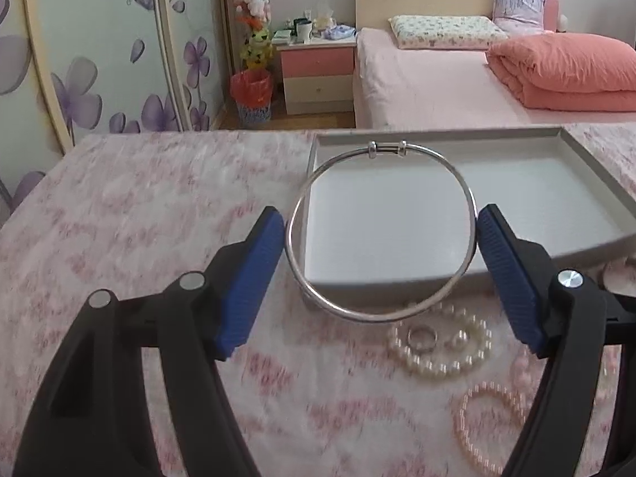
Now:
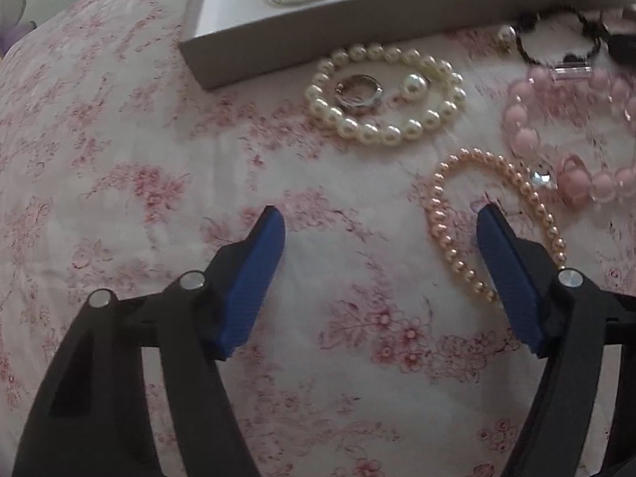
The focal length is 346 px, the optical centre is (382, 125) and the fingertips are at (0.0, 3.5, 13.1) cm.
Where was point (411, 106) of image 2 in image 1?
[455, 352]
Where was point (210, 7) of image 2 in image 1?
[310, 234]
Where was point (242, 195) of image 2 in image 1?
[339, 393]
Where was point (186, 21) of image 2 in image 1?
[297, 253]
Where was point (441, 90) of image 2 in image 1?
[477, 341]
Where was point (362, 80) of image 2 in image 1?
[425, 329]
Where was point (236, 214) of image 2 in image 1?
[334, 404]
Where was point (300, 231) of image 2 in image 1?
[376, 421]
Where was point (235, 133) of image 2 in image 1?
[333, 349]
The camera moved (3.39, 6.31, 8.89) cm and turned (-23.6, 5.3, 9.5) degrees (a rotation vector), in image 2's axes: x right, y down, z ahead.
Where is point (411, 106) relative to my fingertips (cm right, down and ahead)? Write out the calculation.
In image 1: (455, 352)
Lens distortion: too large to triangulate
Depth ≈ 15.9 cm
Right of the camera = (x - centre x) * depth / focal length = (411 - 382) * 15.9 / 346 = 1.3 cm
Down from the camera = (y - centre y) * depth / focal length = (106 - 125) * 15.9 / 346 = -0.9 cm
Offset = (right, down, depth) - fingertips = (1.3, -0.9, 15.9) - (0.0, 3.5, 13.1) = (1.3, -4.4, 2.8) cm
If I closed now, would that point be between the fingertips? no
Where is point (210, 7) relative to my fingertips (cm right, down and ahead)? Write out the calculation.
In image 1: (310, 234)
Lens distortion: too large to triangulate
Depth ≈ 21.0 cm
Right of the camera ≈ -12.0 cm
Down from the camera ≈ -8.3 cm
Offset = (right, down, depth) - fingertips = (-12.0, -8.3, 21.0) - (0.0, 3.5, 13.1) = (-12.0, -11.8, 7.9) cm
If I closed now, would that point be between the fingertips? no
